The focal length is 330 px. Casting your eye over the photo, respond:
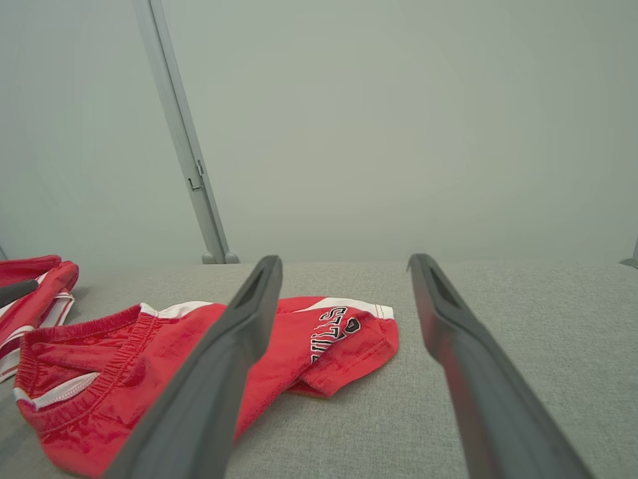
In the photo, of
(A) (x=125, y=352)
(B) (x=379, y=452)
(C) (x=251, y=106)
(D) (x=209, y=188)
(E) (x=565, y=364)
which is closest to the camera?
(B) (x=379, y=452)

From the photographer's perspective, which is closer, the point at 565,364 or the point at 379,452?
the point at 379,452

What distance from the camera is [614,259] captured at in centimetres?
56.5

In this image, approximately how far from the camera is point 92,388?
0.903 ft

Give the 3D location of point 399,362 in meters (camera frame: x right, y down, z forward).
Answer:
(0.067, 0.101, 0.266)

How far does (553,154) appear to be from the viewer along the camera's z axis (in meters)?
0.541

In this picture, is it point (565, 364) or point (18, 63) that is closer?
point (565, 364)

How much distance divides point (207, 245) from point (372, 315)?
0.676m

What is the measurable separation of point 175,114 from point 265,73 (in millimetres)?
244

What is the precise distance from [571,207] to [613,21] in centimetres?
29.2

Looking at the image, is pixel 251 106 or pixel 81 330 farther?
pixel 251 106

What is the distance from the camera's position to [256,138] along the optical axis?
71.2cm

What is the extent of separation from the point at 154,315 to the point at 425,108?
535 millimetres

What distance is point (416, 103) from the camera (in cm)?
58.4

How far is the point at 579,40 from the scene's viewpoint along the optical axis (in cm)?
46.8

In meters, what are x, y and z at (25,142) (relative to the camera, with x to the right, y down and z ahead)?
(-0.796, -0.263, 0.903)

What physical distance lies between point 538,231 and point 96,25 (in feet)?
3.322

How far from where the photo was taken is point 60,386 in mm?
294

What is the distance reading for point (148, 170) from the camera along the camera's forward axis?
0.828m

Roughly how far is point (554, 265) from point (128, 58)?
88.6cm

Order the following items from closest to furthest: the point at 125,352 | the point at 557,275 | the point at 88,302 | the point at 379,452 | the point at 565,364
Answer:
1. the point at 379,452
2. the point at 565,364
3. the point at 125,352
4. the point at 557,275
5. the point at 88,302

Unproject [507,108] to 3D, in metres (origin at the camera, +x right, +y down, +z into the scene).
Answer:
(0.322, -0.224, 0.538)

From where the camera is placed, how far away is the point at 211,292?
432mm
